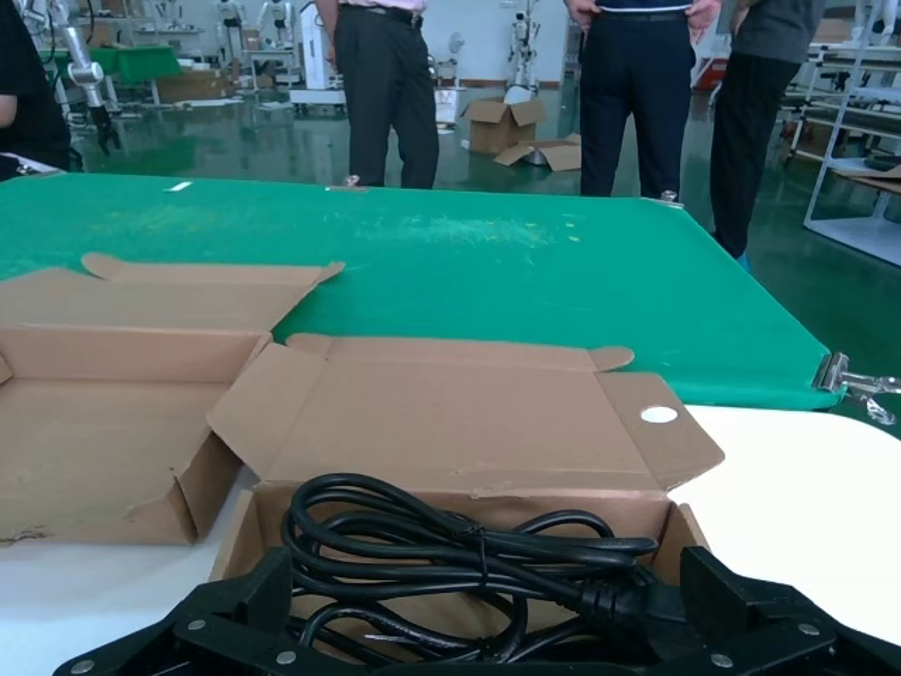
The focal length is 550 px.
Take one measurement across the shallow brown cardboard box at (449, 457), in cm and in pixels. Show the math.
Actual size ≈ 29.0 cm
Edge pixels: (241, 456), (719, 459)
Size in pixels = √((719 − 241)² + (459 − 456)²) = 478 px
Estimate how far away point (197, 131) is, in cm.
447.5
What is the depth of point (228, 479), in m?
0.37
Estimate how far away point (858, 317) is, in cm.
190.0
